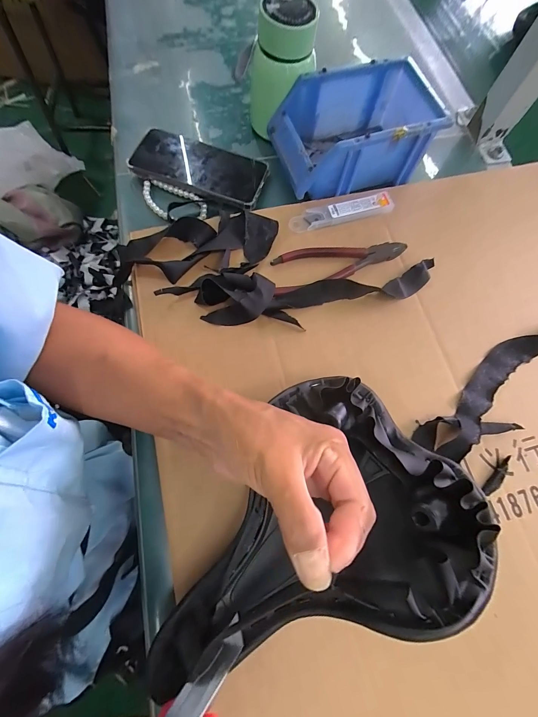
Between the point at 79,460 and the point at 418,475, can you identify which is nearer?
the point at 418,475

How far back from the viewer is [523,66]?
34.4 centimetres

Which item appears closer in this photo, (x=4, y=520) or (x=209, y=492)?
(x=4, y=520)

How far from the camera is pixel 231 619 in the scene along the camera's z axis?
0.195m

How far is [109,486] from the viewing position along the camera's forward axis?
359mm

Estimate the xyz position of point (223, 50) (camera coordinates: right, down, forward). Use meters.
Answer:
(-0.078, -0.525, 0.493)

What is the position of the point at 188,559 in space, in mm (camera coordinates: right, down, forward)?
(-67, 167, 239)

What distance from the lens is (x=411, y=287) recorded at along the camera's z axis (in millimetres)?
326

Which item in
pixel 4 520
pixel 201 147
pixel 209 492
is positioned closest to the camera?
pixel 4 520

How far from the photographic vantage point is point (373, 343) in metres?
0.307

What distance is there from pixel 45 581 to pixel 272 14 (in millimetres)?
544

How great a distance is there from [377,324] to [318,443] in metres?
0.189

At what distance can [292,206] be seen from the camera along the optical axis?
0.352 meters

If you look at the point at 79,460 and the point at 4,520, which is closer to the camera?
the point at 4,520

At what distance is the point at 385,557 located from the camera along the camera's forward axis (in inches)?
7.32

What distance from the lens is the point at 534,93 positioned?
36.6 cm

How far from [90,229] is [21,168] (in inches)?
12.20

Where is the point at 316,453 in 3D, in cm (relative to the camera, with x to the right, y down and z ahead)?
(2.7, 5.5, 16.5)

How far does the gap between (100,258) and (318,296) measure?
3.691 feet

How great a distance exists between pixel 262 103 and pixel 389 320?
332 millimetres

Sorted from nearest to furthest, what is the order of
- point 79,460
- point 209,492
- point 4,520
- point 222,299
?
point 4,520
point 79,460
point 209,492
point 222,299

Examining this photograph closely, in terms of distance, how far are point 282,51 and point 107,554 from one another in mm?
616

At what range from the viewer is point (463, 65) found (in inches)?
22.26
